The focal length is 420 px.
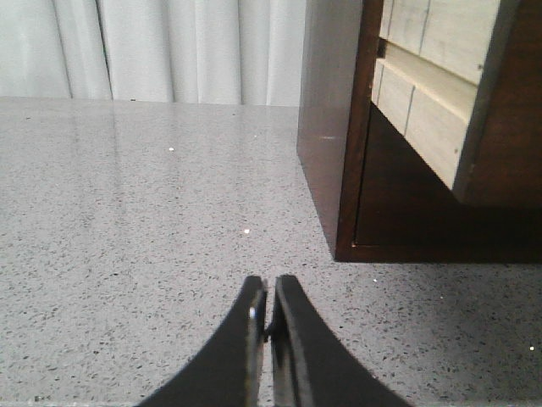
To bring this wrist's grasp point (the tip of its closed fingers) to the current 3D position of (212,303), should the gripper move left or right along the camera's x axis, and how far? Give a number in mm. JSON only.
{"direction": "left", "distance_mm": 35}

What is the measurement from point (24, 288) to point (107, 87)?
0.539m

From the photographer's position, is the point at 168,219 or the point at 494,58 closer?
the point at 494,58

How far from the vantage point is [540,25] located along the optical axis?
10.8 cm

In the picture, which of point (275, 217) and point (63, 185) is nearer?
point (275, 217)

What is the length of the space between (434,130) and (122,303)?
196mm

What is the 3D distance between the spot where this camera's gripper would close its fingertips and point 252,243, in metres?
0.198

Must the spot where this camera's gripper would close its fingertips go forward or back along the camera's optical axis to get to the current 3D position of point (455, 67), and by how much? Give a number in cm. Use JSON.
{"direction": "forward", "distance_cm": 2.5}

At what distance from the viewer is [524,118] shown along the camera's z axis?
0.119 m

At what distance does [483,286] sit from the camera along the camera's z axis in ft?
0.903

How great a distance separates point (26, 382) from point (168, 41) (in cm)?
60.8

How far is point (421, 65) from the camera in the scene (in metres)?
0.178

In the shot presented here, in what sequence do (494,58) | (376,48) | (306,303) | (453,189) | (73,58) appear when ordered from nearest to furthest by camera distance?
(306,303), (494,58), (453,189), (376,48), (73,58)

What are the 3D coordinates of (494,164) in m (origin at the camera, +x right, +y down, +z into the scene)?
(0.067, -0.007, 0.126)

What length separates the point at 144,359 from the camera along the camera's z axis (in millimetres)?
209

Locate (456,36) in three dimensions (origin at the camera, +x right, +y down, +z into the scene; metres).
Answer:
(0.062, -0.051, 0.143)

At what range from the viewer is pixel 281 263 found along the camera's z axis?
29.0cm

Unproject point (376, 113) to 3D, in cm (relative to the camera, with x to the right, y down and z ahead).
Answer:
(6.3, -4.4, 25.0)

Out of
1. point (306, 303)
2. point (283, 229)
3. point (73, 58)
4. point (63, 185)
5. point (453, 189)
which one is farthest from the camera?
point (73, 58)

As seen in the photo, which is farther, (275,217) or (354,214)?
(275,217)

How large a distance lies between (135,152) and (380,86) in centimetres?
34.3

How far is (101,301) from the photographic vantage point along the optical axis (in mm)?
248

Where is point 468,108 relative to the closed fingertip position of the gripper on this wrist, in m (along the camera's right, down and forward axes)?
(0.062, -0.057, 0.016)

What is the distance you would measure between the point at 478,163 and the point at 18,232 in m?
0.319

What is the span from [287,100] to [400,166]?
1.658 feet

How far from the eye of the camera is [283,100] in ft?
2.443

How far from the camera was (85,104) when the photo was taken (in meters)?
0.698
